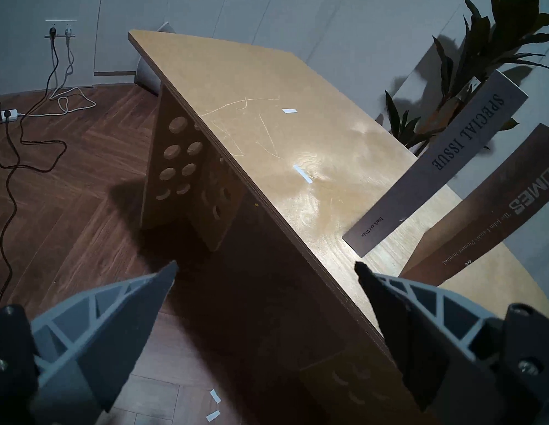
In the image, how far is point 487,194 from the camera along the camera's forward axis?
0.319 metres

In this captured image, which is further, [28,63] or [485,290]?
[28,63]

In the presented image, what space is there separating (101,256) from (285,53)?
998 mm

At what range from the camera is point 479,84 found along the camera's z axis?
111.3 centimetres

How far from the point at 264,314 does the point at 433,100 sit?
1.420m

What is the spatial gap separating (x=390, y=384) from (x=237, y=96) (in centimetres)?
81.9

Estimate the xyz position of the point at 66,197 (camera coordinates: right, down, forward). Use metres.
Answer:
(-0.853, -0.057, 1.004)

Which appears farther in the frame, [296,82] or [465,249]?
[296,82]

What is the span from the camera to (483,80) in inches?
43.81

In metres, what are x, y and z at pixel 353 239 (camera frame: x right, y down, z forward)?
(0.111, 0.038, 0.376)

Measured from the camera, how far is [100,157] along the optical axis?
1.205 metres

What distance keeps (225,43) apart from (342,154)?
1.607ft

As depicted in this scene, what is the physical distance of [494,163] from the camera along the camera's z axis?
1.417m

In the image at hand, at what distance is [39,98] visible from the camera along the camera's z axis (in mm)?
1260

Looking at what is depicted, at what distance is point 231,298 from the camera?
1072 millimetres

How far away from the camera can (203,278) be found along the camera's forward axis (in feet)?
3.504

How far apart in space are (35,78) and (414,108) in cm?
219.2

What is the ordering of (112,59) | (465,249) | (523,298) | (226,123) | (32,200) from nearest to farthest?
(465,249)
(226,123)
(523,298)
(32,200)
(112,59)

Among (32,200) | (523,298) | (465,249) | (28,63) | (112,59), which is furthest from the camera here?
(112,59)

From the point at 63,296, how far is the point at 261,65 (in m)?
0.960

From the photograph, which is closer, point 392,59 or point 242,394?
point 242,394

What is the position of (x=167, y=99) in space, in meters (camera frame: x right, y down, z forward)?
(-0.285, -0.303, 0.679)

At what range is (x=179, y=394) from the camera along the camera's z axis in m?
0.781
